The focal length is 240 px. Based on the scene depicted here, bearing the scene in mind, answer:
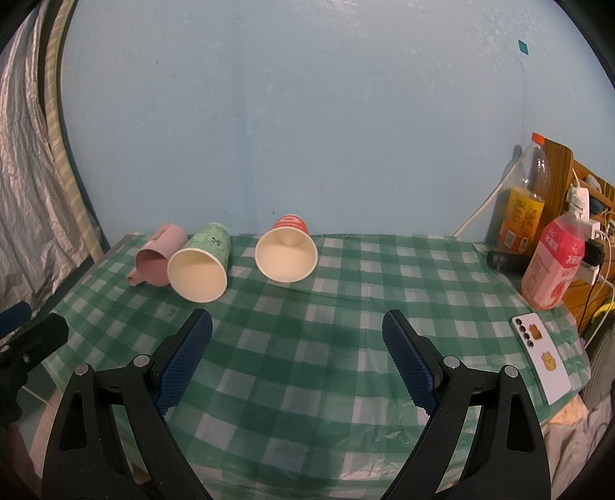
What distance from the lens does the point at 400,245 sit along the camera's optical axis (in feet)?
1.405

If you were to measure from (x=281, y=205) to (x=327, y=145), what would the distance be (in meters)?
0.141

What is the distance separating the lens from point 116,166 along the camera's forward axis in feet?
1.389

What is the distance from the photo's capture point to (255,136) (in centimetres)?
37.8

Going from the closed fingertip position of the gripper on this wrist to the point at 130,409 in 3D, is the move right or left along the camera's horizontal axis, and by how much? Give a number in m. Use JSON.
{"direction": "left", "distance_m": 0.049}

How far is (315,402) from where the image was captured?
199mm

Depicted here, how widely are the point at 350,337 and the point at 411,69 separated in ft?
1.386

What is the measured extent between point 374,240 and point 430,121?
252 millimetres

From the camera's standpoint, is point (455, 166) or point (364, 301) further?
point (455, 166)

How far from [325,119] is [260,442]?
0.441 m

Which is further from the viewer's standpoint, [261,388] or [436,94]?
[436,94]

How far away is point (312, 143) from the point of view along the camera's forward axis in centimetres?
37.6

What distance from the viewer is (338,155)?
38.3 centimetres

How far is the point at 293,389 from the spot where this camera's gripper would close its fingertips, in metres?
0.132

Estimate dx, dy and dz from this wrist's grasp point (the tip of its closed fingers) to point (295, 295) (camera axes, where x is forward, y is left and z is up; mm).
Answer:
(202, 5, -25)

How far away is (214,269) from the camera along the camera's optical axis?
1.120 ft

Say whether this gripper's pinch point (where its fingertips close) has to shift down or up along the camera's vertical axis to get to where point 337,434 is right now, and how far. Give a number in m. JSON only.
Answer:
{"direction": "down", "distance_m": 0.131}

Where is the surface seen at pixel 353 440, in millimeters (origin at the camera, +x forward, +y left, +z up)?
(161, -49, -171)

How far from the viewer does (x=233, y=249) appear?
1.438ft

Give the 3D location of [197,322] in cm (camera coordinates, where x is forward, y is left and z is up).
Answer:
(9.4, 4.4, -3.1)

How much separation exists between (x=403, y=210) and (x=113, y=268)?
1.973 ft

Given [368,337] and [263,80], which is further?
[263,80]

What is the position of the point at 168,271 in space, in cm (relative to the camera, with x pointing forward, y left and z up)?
(29.0, 17.7, -2.8)

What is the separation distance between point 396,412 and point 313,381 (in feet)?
0.304

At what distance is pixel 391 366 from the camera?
0.740ft

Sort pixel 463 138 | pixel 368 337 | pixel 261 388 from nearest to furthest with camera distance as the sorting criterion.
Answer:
pixel 261 388 < pixel 368 337 < pixel 463 138

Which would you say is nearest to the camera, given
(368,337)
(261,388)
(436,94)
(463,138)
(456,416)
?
(456,416)
